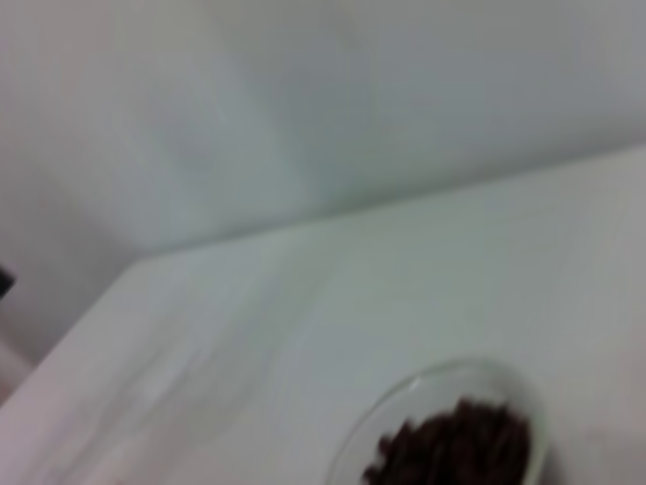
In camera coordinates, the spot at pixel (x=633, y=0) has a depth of 37.8 cm.
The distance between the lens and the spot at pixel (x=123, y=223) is 84.6 cm.
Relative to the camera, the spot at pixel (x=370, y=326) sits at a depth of 44.3 cm.
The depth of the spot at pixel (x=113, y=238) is 88.9 cm.
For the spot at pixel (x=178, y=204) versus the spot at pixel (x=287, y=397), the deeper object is the spot at pixel (x=178, y=204).
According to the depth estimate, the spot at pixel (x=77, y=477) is 54.5 cm from the camera.
